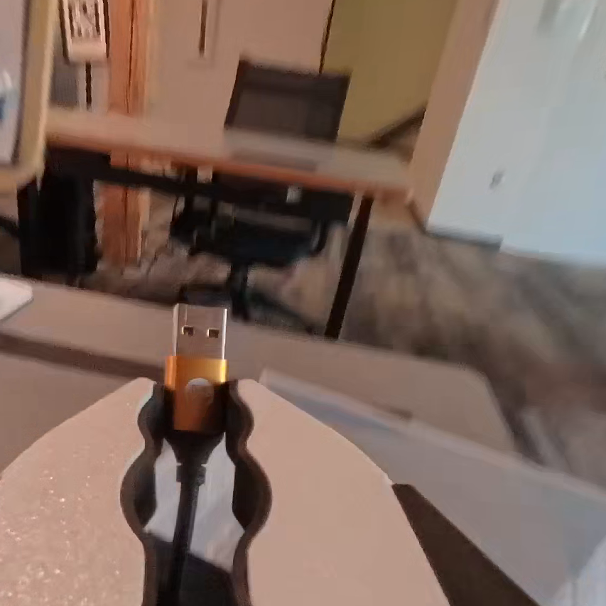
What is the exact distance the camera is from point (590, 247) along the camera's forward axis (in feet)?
15.796

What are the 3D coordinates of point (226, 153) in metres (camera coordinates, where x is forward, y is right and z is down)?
(1.817, -0.249, -0.420)

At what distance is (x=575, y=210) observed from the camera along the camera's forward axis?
4.752 m

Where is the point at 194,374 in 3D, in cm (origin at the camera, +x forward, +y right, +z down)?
(13.1, -2.6, 1.7)

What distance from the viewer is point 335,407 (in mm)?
350

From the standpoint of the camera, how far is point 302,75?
2.473 m

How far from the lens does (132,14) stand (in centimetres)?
260.4

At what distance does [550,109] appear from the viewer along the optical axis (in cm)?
457.6

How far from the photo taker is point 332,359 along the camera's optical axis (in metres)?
0.661

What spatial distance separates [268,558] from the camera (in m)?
0.076

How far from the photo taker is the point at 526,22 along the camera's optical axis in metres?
4.454

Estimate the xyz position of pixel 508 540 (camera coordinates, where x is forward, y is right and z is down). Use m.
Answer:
(0.333, 0.115, 0.138)
